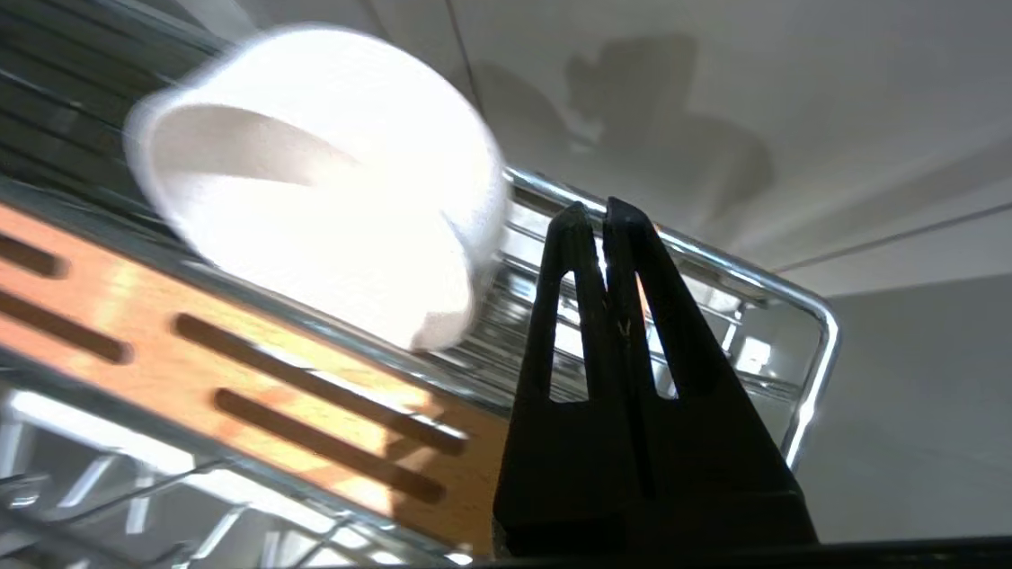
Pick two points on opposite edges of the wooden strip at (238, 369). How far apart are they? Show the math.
Physical span ≈ 4.3 cm
Edges: (209, 436), (262, 314)
Apparent span = √((262 - 209)² + (436 - 314)²) = 133 px
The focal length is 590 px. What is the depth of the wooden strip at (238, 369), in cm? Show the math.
Distance from the camera = focal length × physical span / apparent span = 590 × 4.3 / 133 = 19.1 cm
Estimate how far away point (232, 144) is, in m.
0.22
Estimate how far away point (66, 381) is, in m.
0.21
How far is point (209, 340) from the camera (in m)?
0.20
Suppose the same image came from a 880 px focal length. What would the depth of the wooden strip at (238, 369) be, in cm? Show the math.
Distance from the camera = focal length × physical span / apparent span = 880 × 4.3 / 133 = 28.5 cm
